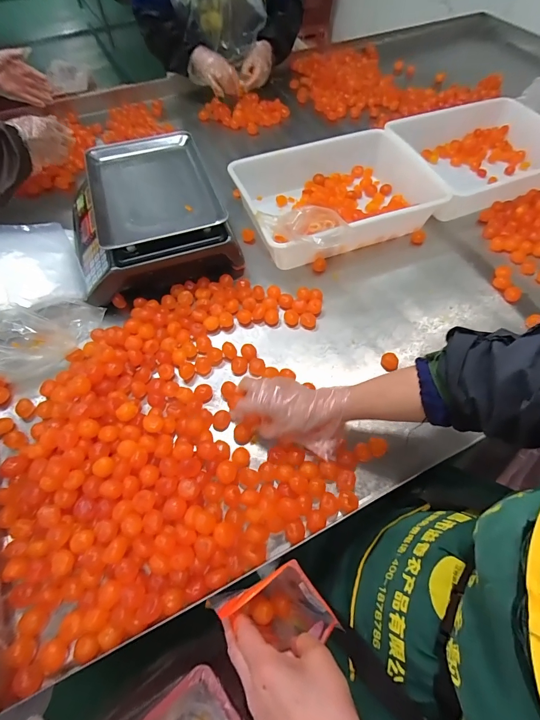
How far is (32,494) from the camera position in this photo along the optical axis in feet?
1.545

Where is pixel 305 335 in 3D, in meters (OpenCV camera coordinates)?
(0.070, -0.048, 0.661)

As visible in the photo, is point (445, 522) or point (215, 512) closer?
point (445, 522)

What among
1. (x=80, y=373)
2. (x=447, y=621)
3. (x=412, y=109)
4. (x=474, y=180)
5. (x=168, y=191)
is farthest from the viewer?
(x=412, y=109)

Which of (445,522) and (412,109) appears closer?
(445,522)

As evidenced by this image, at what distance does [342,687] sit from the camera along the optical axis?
0.275 meters

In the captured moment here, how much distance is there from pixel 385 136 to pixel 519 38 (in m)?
0.991

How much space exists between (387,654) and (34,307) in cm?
72.9

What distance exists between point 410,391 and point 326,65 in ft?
4.119

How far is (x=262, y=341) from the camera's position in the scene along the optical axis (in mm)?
649

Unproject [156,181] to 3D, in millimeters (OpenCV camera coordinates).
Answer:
(-228, -358, 673)

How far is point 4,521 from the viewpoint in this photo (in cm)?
47.6

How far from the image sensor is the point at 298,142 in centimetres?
99.2

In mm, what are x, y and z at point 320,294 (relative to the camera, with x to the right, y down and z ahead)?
(102, -132, 676)

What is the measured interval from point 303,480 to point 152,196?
1.937 feet

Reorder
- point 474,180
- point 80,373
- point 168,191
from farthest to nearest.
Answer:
point 474,180, point 168,191, point 80,373

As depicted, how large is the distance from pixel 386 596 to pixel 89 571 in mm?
375

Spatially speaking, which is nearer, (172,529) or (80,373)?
(172,529)

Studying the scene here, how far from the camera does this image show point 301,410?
0.486 meters

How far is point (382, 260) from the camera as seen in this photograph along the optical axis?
75.9 centimetres

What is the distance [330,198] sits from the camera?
0.821m

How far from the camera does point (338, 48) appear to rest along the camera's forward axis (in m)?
1.194

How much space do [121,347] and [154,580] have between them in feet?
1.226
